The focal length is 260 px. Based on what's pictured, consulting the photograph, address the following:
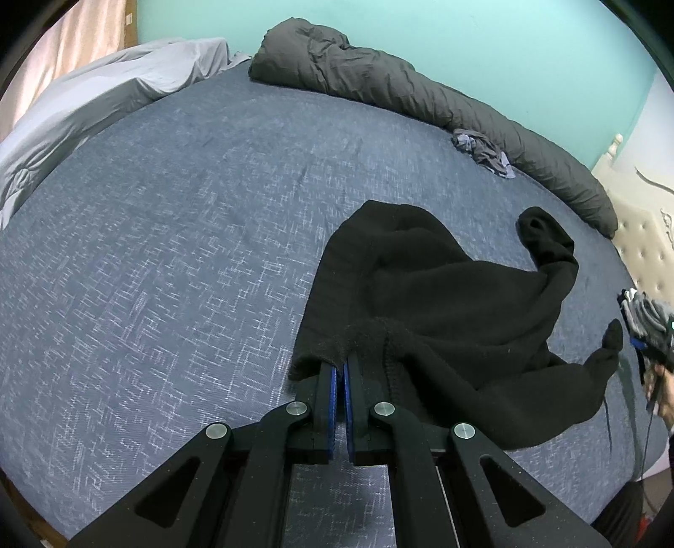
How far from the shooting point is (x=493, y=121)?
0.626 meters

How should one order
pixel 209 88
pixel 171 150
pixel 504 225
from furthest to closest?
1. pixel 209 88
2. pixel 504 225
3. pixel 171 150

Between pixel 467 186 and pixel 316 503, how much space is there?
0.571 m

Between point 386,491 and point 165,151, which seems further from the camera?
point 165,151

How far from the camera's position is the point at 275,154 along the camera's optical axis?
1.151ft

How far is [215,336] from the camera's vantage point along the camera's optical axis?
0.182 metres

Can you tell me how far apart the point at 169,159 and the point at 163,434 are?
0.354 metres

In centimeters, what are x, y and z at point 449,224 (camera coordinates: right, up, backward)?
(16.9, 9.7, -35.6)

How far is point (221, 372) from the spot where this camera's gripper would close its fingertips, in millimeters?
94

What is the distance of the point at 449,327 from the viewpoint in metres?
0.216

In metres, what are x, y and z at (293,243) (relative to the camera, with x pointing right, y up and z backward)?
(-0.042, 0.045, -0.255)

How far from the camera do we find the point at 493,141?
2.088 feet

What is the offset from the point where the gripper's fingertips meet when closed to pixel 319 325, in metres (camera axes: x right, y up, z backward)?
(-0.013, 0.007, -0.070)

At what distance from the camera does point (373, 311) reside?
22.0cm

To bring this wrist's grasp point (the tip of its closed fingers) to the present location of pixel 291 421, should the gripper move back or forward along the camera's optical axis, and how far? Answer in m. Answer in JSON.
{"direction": "back", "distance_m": 0.059}

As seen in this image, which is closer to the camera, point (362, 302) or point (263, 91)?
point (362, 302)

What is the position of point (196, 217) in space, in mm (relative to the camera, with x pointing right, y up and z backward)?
(-148, 76, -241)

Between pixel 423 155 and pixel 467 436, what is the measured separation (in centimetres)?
56.7

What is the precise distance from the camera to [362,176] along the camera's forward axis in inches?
14.49

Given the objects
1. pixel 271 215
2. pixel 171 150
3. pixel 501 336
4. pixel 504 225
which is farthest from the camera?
pixel 504 225

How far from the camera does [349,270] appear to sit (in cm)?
24.0

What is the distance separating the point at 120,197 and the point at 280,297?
0.255 metres

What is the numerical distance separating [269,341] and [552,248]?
1.646 ft

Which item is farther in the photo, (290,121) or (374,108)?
(374,108)

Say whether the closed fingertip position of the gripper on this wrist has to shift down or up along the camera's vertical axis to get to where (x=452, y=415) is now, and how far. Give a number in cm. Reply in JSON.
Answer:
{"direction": "down", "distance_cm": 5.6}

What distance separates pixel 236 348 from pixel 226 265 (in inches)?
3.15

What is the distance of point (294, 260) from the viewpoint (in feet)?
0.798
